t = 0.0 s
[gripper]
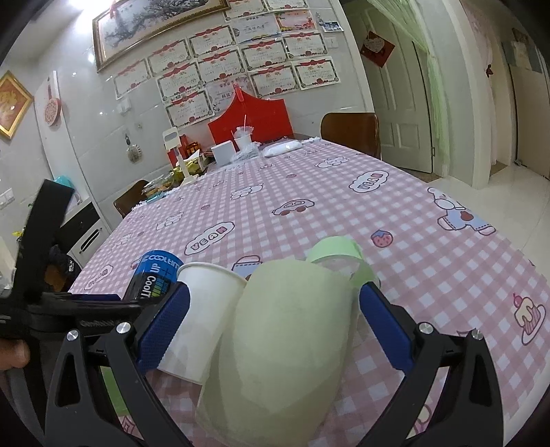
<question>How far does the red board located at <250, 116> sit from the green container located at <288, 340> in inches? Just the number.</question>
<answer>41.4</answer>
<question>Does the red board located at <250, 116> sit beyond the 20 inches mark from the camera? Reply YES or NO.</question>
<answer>YES</answer>
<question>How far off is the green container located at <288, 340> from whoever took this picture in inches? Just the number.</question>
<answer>3.4</answer>
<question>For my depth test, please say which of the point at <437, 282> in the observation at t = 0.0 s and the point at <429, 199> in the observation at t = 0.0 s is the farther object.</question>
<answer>point at <429, 199> in the observation at t = 0.0 s</answer>
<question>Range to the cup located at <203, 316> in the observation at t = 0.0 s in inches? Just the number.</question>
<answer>5.1</answer>
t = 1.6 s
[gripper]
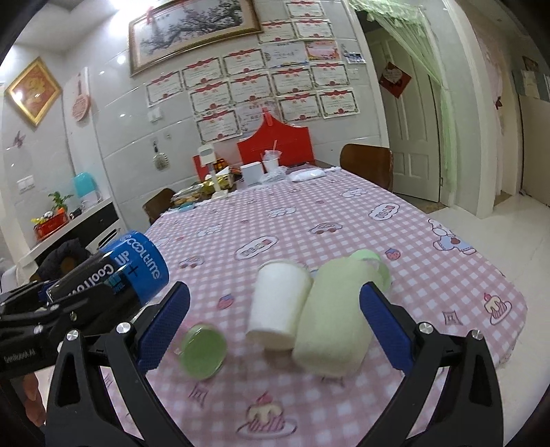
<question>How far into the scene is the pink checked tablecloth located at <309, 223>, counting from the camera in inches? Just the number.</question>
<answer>18.6</answer>
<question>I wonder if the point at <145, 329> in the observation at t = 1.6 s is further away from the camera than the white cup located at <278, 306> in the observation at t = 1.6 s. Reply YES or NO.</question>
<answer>NO</answer>
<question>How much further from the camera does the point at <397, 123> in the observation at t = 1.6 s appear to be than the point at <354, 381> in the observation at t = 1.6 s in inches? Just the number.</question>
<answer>65.7</answer>
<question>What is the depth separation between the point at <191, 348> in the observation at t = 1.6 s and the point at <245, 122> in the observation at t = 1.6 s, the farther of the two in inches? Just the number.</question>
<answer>41.6</answer>
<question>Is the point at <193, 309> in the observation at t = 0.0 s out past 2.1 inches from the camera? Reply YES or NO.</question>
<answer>YES</answer>
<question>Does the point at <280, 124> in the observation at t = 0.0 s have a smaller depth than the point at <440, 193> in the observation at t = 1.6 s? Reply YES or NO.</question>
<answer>YES</answer>
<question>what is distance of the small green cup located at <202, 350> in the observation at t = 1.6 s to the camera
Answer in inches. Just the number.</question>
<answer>7.0</answer>
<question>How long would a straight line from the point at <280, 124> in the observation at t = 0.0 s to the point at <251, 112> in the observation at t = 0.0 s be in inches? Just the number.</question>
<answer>6.4</answer>
